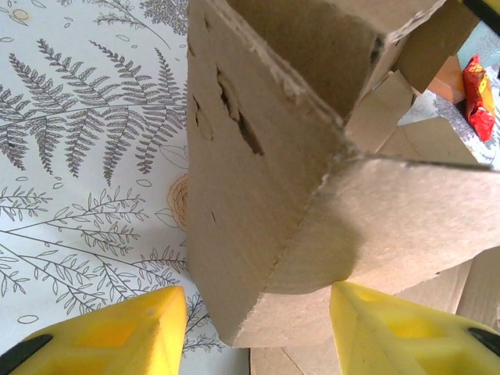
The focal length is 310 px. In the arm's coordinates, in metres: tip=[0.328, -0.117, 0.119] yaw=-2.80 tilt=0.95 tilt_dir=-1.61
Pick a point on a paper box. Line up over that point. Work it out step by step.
Paper box: at (298, 210)
Going straight down, the gripper lands at: (258, 299)
Gap right in the image ~ -0.013 m, ignoring height (the point only appears right of the landing spot because of the viewpoint)
Gap up in the image ~ 0.014 m
Image right, in the arm's axes = (cos(yaw), sin(yaw)) = (cos(-2.80), sin(-2.80)) = (-0.942, -0.335)
Image up, in the arm's axes = (-sin(yaw), cos(yaw)) = (0.335, -0.942)
Move = gap right * image right + gap up * image up = -0.013 * (-0.942, -0.335) + 0.014 * (0.335, -0.942) = (0.017, -0.009) m
Target = tip + move = (0.328, -0.117) + (0.017, -0.009) = (0.345, -0.126) m
Distance to move = sqrt(0.017**2 + (-0.009)**2) = 0.019 m
Lined up to begin with (within 0.02 m)? 0.019 < 0.02, so yes
